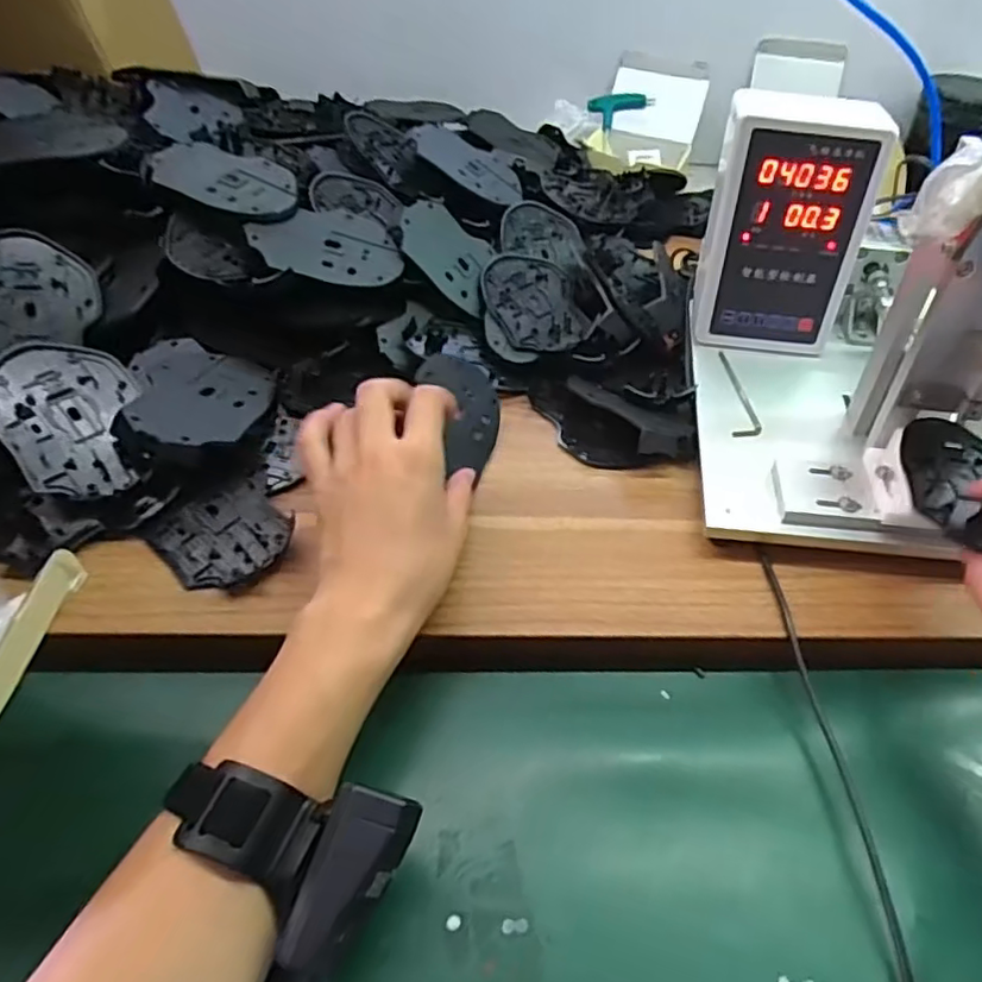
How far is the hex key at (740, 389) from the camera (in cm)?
54.8
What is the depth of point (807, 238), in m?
0.512
